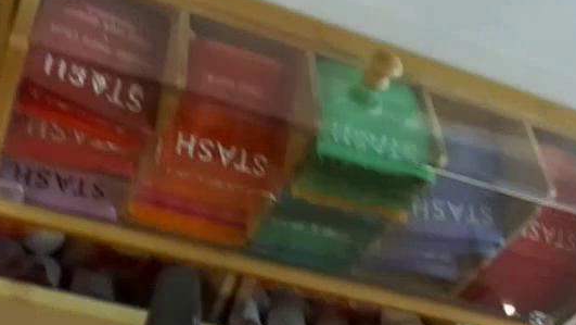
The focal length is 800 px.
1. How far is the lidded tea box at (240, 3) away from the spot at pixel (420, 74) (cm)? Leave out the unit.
10.8
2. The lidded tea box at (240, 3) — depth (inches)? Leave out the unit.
16.3
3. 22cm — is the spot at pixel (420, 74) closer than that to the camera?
nope
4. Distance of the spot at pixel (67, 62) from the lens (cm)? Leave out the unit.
34.8
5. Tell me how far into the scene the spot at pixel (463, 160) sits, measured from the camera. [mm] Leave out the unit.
417
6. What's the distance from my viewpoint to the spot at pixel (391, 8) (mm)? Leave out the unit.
431
